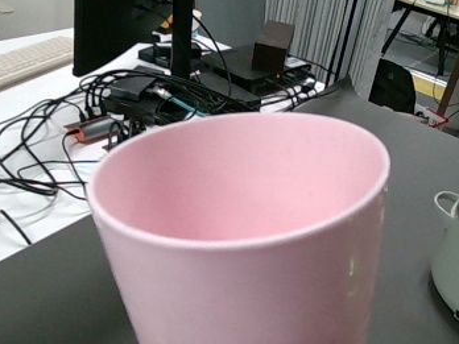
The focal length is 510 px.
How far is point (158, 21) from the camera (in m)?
1.111
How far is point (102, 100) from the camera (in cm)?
101.1
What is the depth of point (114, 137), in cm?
96.6
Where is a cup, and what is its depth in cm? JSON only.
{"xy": [239, 222], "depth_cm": 15.3}
